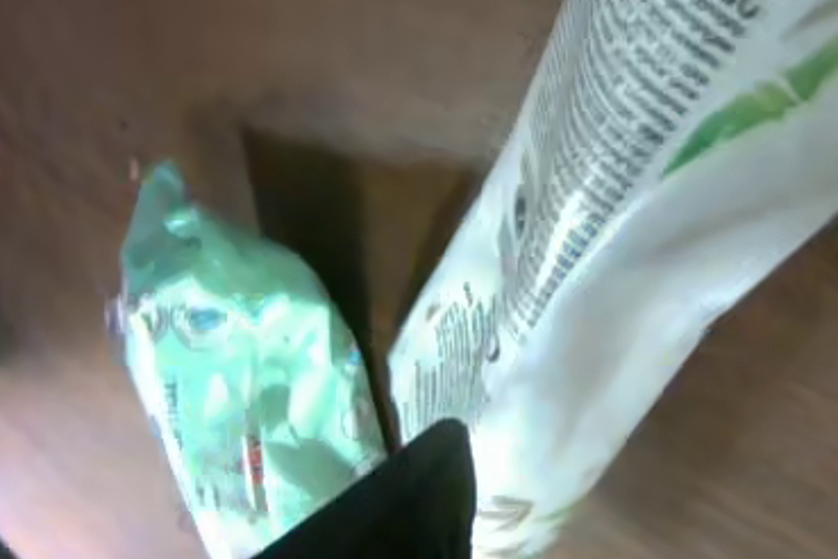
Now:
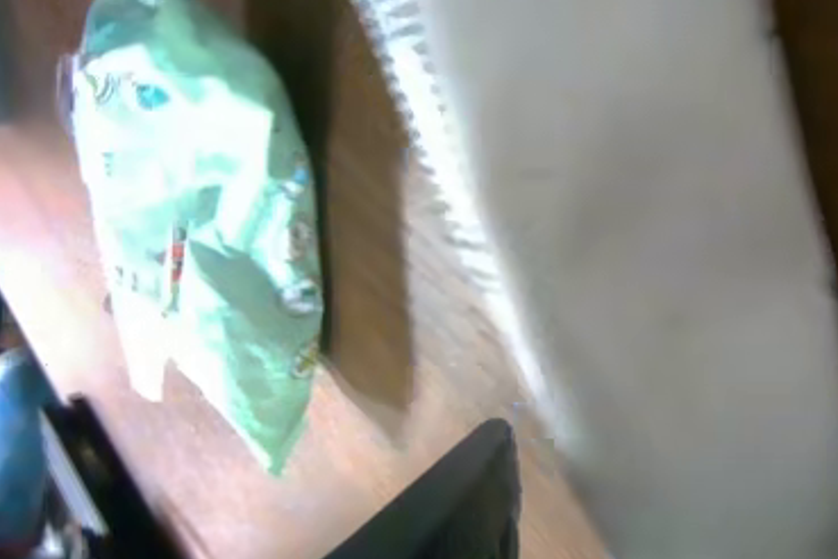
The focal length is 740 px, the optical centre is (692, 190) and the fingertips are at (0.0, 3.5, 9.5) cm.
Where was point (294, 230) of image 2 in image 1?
[356, 409]
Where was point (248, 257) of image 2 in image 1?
[323, 445]
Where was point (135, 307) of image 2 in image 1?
[221, 522]
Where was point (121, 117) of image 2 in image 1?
[179, 346]
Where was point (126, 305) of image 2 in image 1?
[211, 522]
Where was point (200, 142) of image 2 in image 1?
[261, 350]
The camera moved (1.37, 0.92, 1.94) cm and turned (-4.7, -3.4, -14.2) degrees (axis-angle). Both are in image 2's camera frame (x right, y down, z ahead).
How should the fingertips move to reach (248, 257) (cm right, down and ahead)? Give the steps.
Same point in image 1: (323, 445)
Lens distortion: small
Without the rotation = (323, 445) rotated by (4.7, 3.4, 14.2) degrees = (341, 286)
Shift in x = 341 - 248 = 93 px
Pixels from centre = 341 - 692 = -351 px
Depth = (focal length * move right - pixels from centre * move ahead) / shift = (740 * 1.37 - (-351) * 1.94) / 93 = (1013.8 - (-680.94)) / 93 = 1694.74 / 93 = 18.2 cm
Right of the camera = (x - centre x) * depth / focal length = (248 - 692) * 18.2 / 740 = -10.9 cm
Down from the camera = (y - centre y) * depth / focal length = (257 - 190) * 18.2 / 740 = 1.6 cm
From the fingertips = (right, down, depth) - fingertips = (-10.9, 1.6, 18.2) - (0.0, 3.5, 9.5) = (-10.9, -1.9, 8.7) cm
Between the fingers? no
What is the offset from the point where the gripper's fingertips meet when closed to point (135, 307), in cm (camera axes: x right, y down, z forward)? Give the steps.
Same point in image 1: (221, 522)
Lens distortion: small
Without the rotation = (221, 522) rotated by (4.7, 3.4, 14.2) degrees = (236, 331)
Shift in x = 236 - 135 = 101 px
Pixels from centre = 236 - 692 = -456 px
Depth = (focal length * move right - pixels from centre * move ahead) / shift = (740 * 1.37 - (-456) * 1.94) / 101 = (1013.8 - (-884.64)) / 101 = 1898.44 / 101 = 18.8 cm
Right of the camera: about -14.4 cm
Down from the camera: about 3.0 cm
From the fingertips = (right, down, depth) - fingertips = (-14.4, 3.0, 18.8) - (0.0, 3.5, 9.5) = (-14.4, -0.5, 9.3) cm
Between the fingers? no
